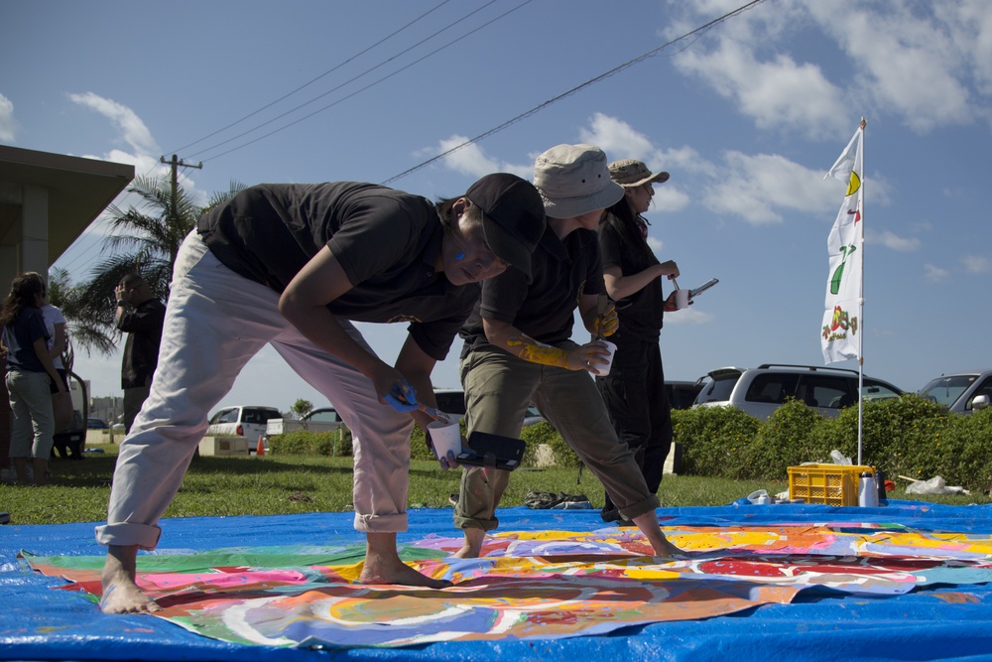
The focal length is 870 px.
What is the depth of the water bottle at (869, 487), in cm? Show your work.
Edges: (868, 471), (868, 507)
Real size ≈ 25.2 cm
Size in the image = 507 - 471 = 36 px
Distance from the camera = focal length × real size / size in the image = 870 × 25.2 / 36 = 609.0 cm
